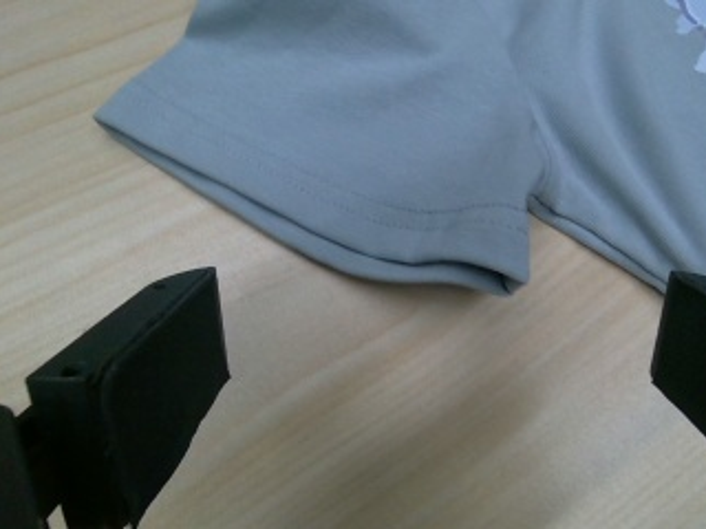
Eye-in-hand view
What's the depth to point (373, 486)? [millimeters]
Around 123 mm.
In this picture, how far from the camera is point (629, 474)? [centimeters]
Roughly 11.9 cm.
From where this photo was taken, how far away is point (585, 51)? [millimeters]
About 164 mm.
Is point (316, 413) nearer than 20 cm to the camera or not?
yep
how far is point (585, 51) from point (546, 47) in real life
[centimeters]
Roughly 1.4 cm.
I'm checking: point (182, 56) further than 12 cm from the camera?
yep
